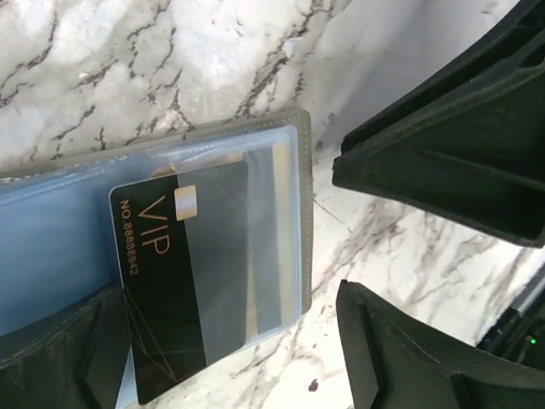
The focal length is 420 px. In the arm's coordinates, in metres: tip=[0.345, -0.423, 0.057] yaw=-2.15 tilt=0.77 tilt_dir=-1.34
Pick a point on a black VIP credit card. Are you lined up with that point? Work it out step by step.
Black VIP credit card: pixel (200, 203)
Where the gripper would land if lowered straight down: (211, 273)
Error right in the picture ≈ -0.003 m
Error up in the picture ≈ 0.029 m
Picture right, in the arm's axes = (cos(yaw), sin(yaw)) = (cos(-2.15), sin(-2.15)) = (-0.547, -0.837)
Picture up, in the arm's axes = (-sin(yaw), cos(yaw)) = (0.837, -0.547)
Move = error right · picture right + error up · picture up = -0.003 · (-0.547, -0.837) + 0.029 · (0.837, -0.547) = (0.026, -0.013) m
Target = tip + move = (0.345, -0.423) + (0.026, -0.013) = (0.371, -0.436) m
Length of the move = √(0.026² + (-0.013)²) = 0.029 m
Lined up (within 0.02 m)? 0.029 ≥ 0.02, so no
